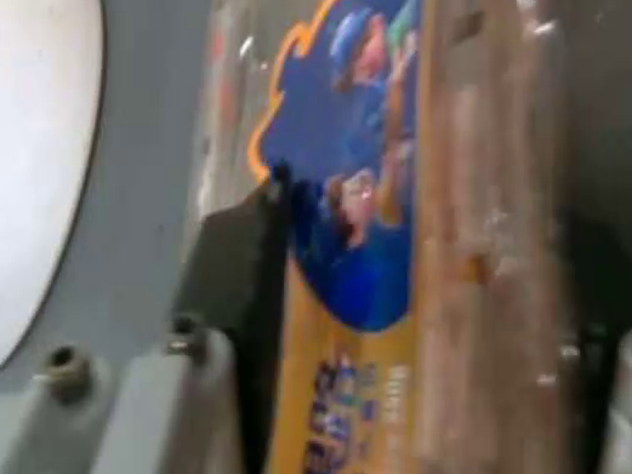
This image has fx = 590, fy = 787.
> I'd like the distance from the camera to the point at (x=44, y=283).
28.9 cm
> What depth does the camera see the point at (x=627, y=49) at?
12.9 cm
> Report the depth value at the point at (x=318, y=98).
14.0 cm
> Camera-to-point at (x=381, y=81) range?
12.8 cm
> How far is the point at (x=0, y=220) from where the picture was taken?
25.3 cm
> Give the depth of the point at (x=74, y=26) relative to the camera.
28.1 cm
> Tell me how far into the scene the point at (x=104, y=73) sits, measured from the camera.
30.4 cm
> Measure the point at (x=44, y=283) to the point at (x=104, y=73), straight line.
8.4 cm
